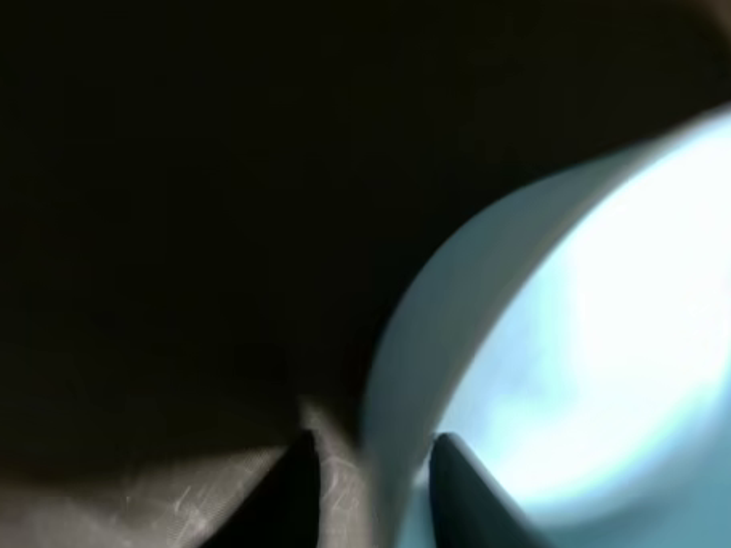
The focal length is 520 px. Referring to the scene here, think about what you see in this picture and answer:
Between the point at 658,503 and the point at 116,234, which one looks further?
the point at 658,503

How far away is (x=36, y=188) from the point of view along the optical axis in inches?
3.23

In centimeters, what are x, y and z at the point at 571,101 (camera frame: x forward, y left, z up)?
(10.6, -4.3, 3.6)

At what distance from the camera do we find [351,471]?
10.9 cm

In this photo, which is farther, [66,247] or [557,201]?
[557,201]

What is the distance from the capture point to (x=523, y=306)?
108 millimetres

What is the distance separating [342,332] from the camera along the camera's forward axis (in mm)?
102

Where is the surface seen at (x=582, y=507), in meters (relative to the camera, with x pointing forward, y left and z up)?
(0.121, -0.051, -0.055)

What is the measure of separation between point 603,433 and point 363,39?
0.334 ft

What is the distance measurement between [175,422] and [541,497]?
83 mm

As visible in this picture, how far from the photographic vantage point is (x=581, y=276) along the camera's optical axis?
0.110 metres

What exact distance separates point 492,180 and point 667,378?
0.066 meters

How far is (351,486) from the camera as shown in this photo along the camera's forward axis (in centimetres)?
10.9

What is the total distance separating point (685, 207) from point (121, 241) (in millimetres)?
112

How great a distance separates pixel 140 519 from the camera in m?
0.098

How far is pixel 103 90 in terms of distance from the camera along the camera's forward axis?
82 millimetres

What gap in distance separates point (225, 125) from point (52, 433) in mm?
61

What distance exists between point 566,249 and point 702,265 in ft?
0.116

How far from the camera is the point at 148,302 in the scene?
9.0 centimetres

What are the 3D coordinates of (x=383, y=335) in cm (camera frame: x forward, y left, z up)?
(10.4, -0.4, -1.2)

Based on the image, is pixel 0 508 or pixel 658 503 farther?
pixel 658 503
